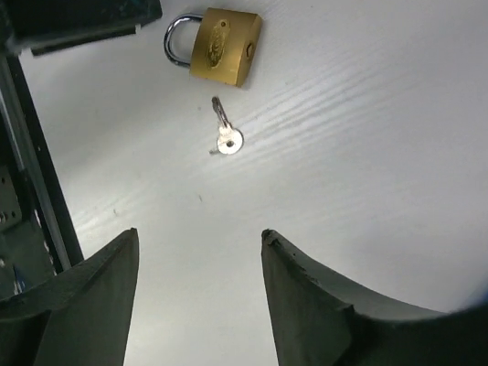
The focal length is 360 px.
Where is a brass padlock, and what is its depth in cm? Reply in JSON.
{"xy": [224, 50], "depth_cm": 23.8}
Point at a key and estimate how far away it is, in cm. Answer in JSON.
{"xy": [229, 140], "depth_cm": 26.0}
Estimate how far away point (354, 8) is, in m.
0.21
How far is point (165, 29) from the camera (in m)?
0.28
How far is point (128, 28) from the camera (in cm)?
19.3
